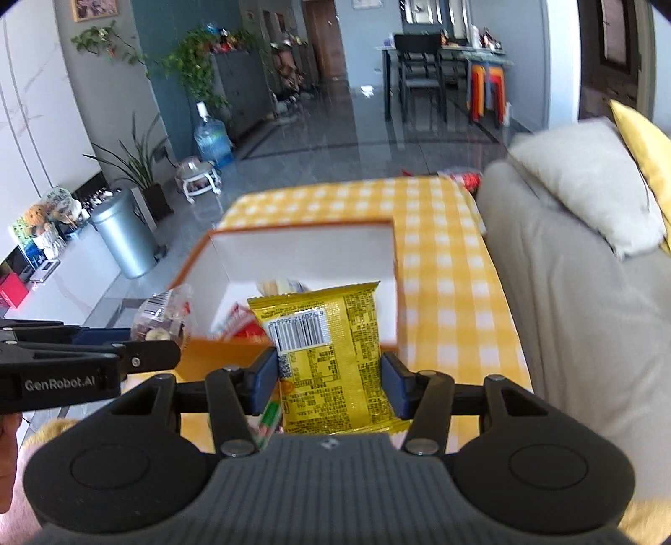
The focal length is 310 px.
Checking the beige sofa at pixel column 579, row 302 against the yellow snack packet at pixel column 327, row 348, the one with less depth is the yellow snack packet.
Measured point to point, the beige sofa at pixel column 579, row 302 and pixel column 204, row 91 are 9 ft apart.
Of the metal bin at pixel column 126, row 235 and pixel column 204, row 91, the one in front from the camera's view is the metal bin at pixel column 126, row 235.
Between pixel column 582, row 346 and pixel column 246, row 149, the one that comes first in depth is pixel column 582, row 346.
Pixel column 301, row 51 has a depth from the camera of 14 ft.
